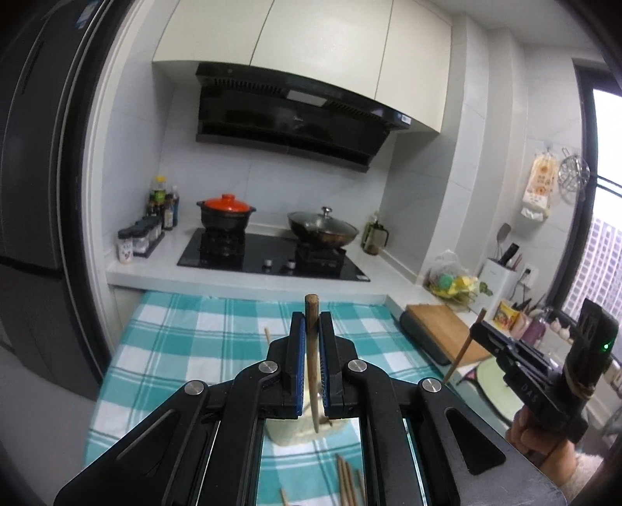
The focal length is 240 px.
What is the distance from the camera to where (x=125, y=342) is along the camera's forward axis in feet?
1.42

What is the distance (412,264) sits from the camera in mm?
1070

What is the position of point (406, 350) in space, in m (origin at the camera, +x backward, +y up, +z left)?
(-0.671, -0.289, -0.304)

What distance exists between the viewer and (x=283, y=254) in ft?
3.38

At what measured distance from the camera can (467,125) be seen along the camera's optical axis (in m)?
0.78

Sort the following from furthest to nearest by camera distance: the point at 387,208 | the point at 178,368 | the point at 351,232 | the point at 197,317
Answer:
the point at 387,208, the point at 351,232, the point at 197,317, the point at 178,368

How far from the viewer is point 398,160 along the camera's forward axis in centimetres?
121.6

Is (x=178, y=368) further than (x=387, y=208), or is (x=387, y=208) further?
(x=387, y=208)

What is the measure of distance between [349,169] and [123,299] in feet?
4.02

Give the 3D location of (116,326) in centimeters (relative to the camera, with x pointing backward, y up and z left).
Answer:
(-62.7, -24.4, 68.8)

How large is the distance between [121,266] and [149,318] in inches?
9.69

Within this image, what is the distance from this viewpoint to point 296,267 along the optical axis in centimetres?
93.6

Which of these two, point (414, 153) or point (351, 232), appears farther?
point (414, 153)

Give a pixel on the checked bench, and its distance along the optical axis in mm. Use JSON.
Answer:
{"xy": [175, 343], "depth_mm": 498}

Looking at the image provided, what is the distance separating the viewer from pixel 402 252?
3.778 ft

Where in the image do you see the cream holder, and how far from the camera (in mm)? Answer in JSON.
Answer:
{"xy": [288, 432], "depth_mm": 310}

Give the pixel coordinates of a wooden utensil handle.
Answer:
(311, 350)

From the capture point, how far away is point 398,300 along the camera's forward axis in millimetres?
853

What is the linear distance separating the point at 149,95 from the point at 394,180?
128.2cm

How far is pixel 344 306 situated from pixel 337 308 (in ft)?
0.10
